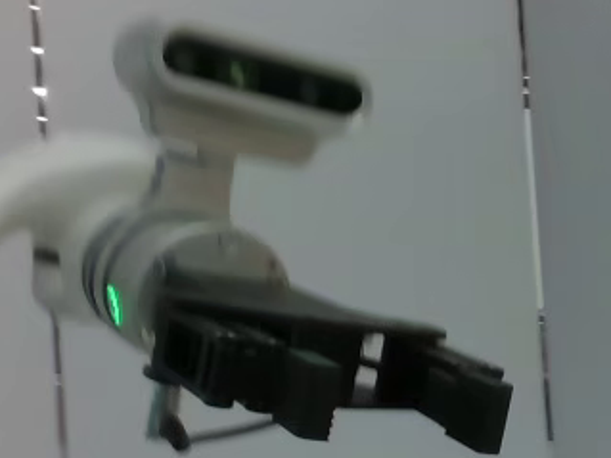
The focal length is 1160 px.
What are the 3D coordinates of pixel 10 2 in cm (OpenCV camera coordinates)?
(-21.5, -16.5, 89.6)

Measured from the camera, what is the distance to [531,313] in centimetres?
99.3

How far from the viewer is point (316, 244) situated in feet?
3.105

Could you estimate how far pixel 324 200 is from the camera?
3.117 ft

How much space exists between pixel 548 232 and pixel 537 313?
0.072m

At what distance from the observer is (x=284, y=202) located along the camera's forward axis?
3.088 feet

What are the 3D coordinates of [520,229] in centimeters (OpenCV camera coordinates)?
(18.6, 0.0, 99.6)

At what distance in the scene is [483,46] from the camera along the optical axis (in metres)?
0.997

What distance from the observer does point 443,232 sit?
3.202ft

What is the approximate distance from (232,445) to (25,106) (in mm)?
301

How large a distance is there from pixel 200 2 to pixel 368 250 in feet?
0.775

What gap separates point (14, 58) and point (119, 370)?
0.800ft

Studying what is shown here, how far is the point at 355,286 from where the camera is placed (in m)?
0.952

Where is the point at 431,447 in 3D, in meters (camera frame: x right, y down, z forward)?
(0.105, 0.183, 0.961)

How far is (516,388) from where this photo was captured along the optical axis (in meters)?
0.984

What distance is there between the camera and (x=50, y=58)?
901mm

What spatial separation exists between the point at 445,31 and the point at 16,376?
0.444m

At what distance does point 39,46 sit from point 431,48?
1.033ft
